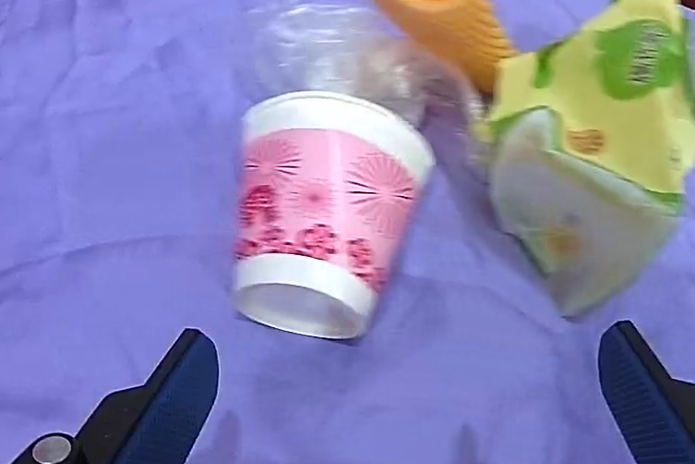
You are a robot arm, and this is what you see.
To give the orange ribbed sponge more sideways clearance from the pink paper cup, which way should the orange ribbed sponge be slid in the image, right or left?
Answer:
Right
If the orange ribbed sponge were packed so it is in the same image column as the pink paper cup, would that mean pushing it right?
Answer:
No
